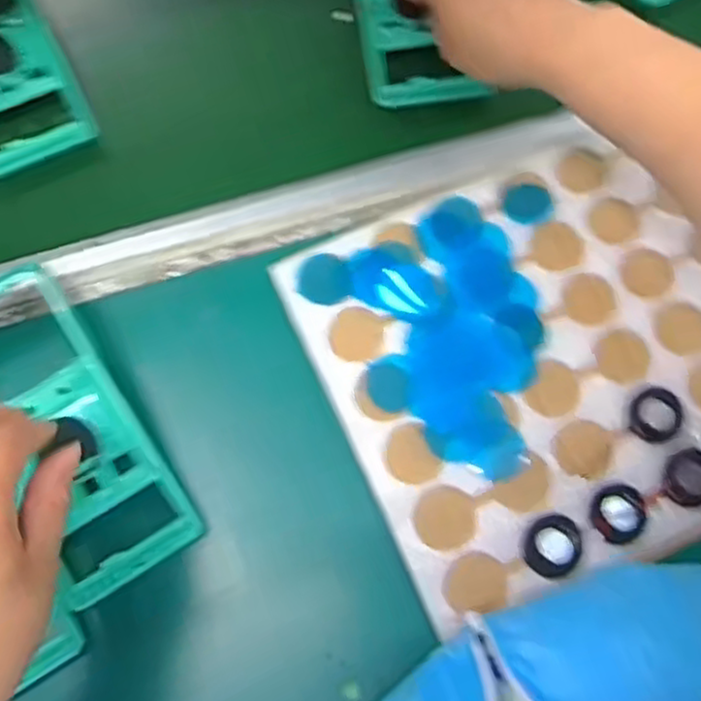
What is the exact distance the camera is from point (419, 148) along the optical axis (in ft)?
1.672

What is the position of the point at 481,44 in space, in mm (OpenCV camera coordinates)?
(75, -175, 413)

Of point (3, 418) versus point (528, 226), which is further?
point (528, 226)

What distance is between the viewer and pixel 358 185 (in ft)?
1.655

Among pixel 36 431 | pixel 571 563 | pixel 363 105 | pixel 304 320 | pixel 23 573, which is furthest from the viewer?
pixel 363 105

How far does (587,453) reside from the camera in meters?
0.411

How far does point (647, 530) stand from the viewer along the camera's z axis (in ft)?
1.317

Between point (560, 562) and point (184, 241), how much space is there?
30.3 cm

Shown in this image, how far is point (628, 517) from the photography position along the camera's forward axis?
402 millimetres

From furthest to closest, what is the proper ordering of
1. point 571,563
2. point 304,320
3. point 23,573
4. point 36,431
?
point 304,320
point 571,563
point 36,431
point 23,573

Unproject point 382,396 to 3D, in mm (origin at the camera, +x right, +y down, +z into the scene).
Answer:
(19, 27, 423)

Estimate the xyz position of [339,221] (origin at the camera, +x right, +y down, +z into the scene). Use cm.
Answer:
(-0.7, -8.5, 48.1)

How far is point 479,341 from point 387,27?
237 mm

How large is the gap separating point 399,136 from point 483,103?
2.39 inches

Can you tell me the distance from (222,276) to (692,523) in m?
0.314

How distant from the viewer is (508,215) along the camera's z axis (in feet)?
1.515

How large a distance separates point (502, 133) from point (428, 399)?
0.644 feet

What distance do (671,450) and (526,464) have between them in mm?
84

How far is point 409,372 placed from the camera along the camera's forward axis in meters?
0.427

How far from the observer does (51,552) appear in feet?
0.954

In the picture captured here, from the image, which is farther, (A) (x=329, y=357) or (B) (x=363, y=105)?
(B) (x=363, y=105)

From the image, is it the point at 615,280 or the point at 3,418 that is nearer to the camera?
the point at 3,418

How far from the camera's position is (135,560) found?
0.402 metres
